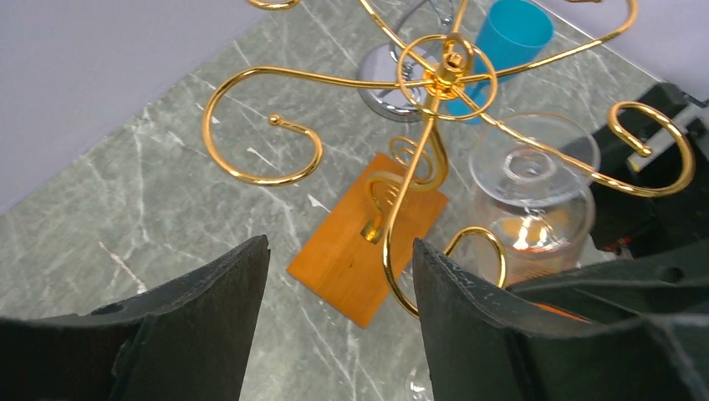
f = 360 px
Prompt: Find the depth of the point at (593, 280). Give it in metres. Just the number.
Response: 0.193

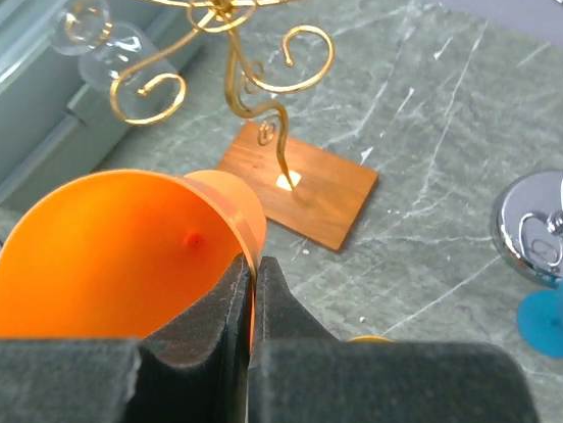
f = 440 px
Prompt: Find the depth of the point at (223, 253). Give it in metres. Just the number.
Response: 0.186

